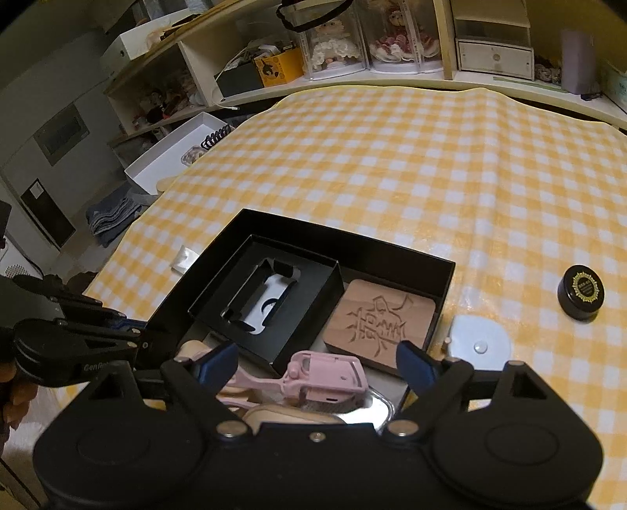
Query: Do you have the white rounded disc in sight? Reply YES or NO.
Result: YES.
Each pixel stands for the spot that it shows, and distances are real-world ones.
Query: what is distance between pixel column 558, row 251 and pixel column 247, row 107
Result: About 0.788 meters apart.
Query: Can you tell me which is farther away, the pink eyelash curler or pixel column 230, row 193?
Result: Pixel column 230, row 193, by depth.
